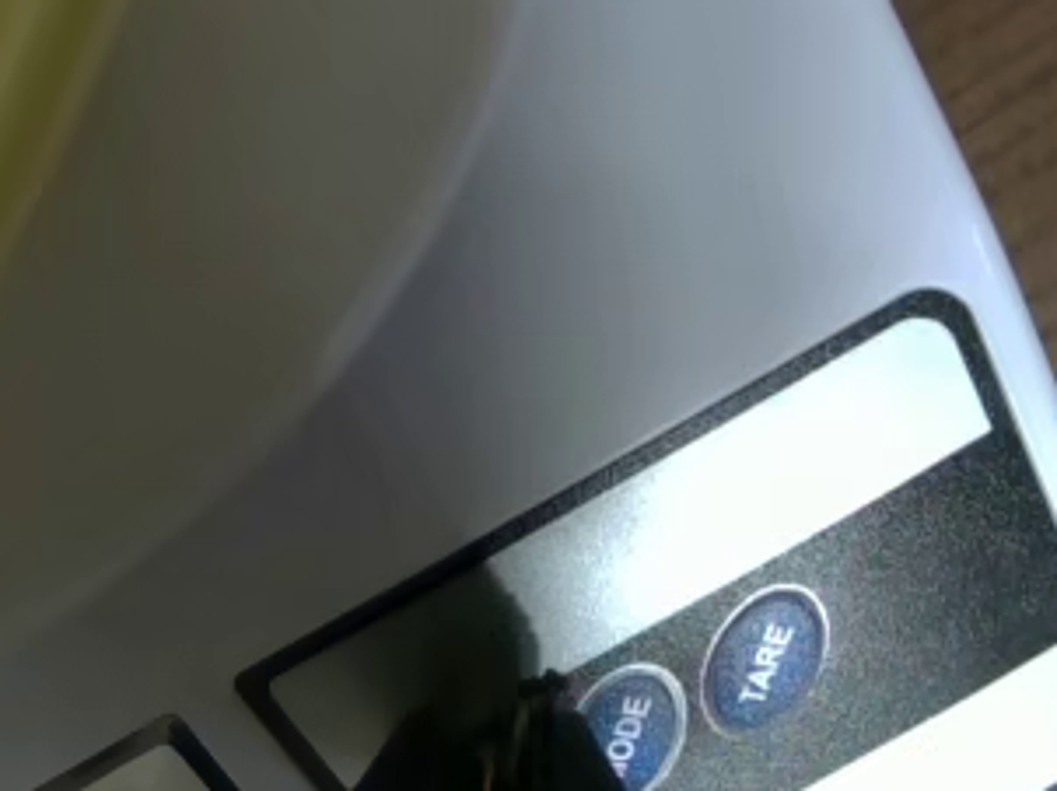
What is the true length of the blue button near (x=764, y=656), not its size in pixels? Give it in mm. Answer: 15
